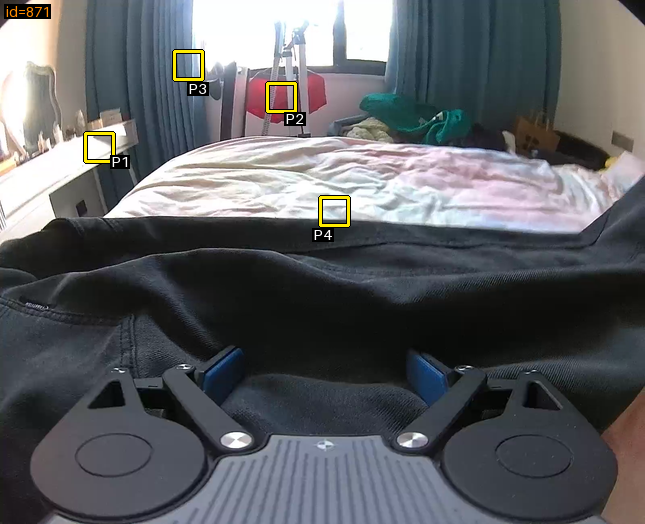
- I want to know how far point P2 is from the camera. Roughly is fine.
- 1.13 meters
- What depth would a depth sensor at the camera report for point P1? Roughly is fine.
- 1.05 meters
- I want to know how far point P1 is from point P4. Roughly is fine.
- 1.42 meters
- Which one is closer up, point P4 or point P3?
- Point P4
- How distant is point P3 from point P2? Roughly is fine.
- 0.73 meters
